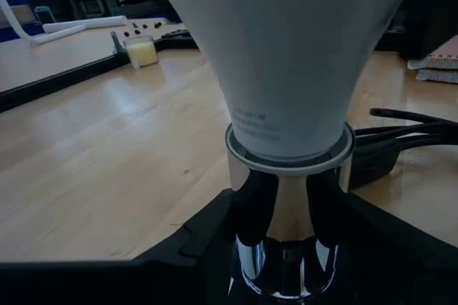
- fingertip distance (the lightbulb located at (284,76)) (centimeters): 6.4
